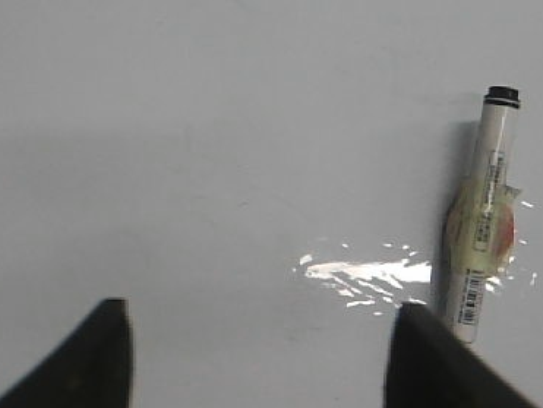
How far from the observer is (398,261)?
34.2 centimetres

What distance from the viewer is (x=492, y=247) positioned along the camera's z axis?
12.62 inches

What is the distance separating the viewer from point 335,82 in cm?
34.2

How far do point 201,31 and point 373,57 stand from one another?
0.275ft

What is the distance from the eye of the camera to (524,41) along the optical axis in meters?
0.35

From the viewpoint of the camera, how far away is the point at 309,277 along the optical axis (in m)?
0.34

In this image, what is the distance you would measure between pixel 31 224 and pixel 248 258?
101mm

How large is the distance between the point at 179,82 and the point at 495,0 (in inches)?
6.21

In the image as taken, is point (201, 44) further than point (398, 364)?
Yes

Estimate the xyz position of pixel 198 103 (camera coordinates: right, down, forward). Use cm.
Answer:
(-3.5, -4.8, 33.9)

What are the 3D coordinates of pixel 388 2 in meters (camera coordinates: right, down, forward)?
(0.057, -0.098, 0.344)

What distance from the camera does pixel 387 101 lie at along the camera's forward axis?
34.3 cm

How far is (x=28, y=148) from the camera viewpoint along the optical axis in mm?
335

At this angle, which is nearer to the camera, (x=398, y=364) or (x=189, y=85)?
(x=398, y=364)

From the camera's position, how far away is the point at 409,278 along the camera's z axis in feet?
1.12

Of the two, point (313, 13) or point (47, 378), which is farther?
point (313, 13)

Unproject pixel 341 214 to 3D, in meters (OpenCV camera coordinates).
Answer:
(0.033, 0.005, 0.341)

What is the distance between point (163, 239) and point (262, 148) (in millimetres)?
63

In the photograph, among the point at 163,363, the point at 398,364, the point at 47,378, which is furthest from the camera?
the point at 163,363

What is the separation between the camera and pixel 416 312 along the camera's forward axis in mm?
111

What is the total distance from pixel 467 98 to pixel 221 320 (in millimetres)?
157

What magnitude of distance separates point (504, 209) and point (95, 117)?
0.626 feet

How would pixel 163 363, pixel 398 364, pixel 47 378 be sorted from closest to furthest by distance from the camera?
pixel 47 378 → pixel 398 364 → pixel 163 363
